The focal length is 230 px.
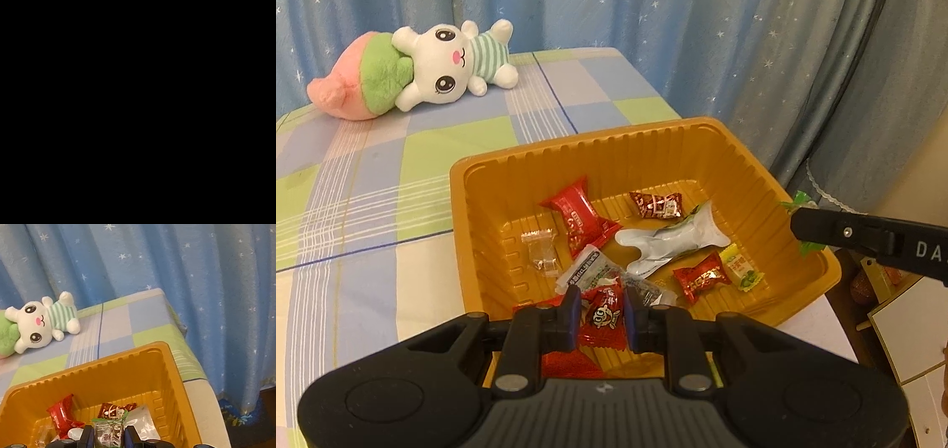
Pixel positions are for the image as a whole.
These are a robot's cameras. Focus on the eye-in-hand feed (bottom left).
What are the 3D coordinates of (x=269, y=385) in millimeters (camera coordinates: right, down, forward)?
(755, 242, 1132)

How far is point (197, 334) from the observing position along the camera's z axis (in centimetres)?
90.9

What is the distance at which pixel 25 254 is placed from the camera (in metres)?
0.629

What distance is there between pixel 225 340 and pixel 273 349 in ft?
0.998

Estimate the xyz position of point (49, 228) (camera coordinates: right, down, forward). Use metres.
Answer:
(-0.262, -0.350, 0.631)

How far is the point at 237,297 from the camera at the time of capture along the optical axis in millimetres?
765

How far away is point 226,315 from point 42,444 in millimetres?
792

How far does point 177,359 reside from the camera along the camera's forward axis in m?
0.385

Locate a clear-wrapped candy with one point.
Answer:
[108,435]

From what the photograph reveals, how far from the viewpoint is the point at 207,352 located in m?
0.960

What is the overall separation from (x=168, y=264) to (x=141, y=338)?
0.393 m

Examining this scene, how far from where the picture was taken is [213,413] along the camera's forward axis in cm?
27.7

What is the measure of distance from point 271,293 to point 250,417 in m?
0.617

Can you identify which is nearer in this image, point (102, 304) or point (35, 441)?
point (35, 441)

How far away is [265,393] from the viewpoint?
3.671ft

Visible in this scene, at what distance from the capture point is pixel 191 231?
699 millimetres

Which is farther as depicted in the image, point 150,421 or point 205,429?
point 150,421
